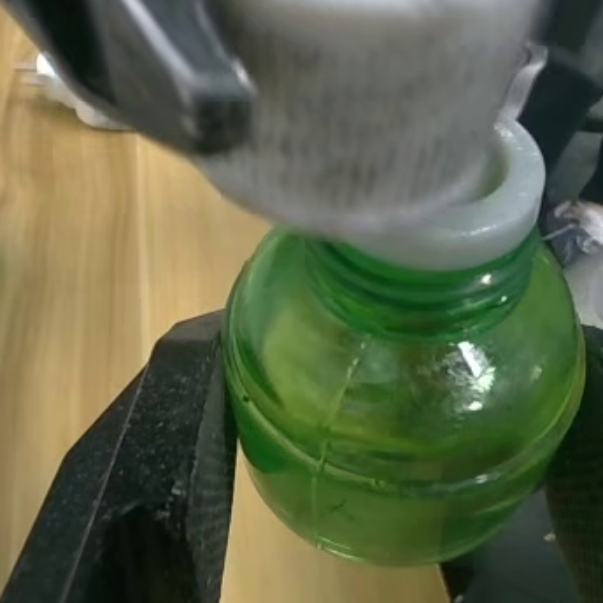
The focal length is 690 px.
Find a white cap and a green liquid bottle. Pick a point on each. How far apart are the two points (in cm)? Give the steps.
White cap: pixel (467, 235), depth ≈ 5.8 cm
Green liquid bottle: pixel (405, 363), depth ≈ 6.7 cm
Offset in the image plane ≈ 1.2 cm
Depth offset = 6.7 - 5.8 = 0.9 cm
Distance = √(offset in the image plane² + depth offset²) = √(1.2² + 0.9²) = 1.5 cm
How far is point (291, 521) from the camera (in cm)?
8.3
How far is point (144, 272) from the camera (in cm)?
31.2
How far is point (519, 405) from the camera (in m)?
0.07
